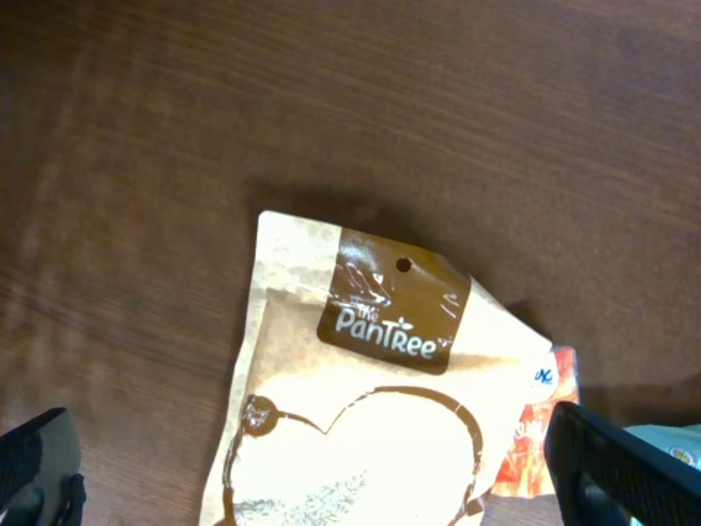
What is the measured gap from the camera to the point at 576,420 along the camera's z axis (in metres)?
0.090

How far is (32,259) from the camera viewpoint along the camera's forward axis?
26.4cm

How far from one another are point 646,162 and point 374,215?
0.522ft

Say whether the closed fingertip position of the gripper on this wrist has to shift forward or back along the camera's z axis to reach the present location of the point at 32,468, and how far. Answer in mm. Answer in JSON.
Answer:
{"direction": "back", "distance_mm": 19}

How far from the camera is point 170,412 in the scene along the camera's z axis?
0.869 feet

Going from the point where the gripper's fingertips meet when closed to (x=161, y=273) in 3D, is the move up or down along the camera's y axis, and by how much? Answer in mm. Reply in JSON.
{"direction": "up", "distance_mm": 28}

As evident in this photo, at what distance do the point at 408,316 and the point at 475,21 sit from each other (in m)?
0.178

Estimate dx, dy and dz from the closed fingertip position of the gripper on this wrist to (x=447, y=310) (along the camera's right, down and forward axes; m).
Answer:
(0.056, -0.010, 0.148)

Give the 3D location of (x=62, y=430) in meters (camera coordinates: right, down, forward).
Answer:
(-0.055, 0.032, 0.086)

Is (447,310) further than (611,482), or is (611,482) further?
(447,310)

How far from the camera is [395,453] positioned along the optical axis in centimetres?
25.2

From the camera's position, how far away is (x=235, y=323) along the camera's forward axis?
0.881 ft

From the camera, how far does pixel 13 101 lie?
26.6 cm

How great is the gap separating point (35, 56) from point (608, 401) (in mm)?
390

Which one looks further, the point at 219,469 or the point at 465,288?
the point at 219,469

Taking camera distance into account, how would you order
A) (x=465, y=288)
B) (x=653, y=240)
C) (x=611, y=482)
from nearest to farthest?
(x=611, y=482), (x=465, y=288), (x=653, y=240)

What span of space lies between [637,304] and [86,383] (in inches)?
12.57

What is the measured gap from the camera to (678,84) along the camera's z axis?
286mm

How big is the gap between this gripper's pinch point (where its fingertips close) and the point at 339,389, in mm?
159

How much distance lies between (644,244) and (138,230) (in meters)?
0.292

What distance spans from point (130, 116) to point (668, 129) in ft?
1.025

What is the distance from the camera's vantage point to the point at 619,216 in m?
0.282

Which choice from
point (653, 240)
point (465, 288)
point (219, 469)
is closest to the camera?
point (465, 288)

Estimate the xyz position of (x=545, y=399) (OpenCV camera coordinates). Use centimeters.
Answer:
(9.9, 7.0, 24.9)

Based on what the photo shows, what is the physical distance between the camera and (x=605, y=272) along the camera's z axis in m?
0.280

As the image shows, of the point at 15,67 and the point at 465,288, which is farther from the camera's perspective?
the point at 15,67

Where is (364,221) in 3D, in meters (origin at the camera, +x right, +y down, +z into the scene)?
(0.007, -0.024, 0.274)
